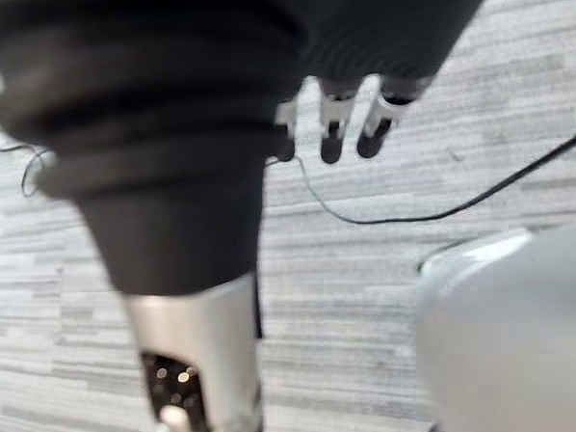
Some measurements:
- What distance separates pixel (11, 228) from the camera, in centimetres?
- roughly 94.3 cm
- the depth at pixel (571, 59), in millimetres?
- roughly 530 mm
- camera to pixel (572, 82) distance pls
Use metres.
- roughly 0.524 m
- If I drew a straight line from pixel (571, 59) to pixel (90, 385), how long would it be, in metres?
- roughly 1.281 m
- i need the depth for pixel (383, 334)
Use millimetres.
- roughly 547 mm
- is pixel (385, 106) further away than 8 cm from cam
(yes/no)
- yes
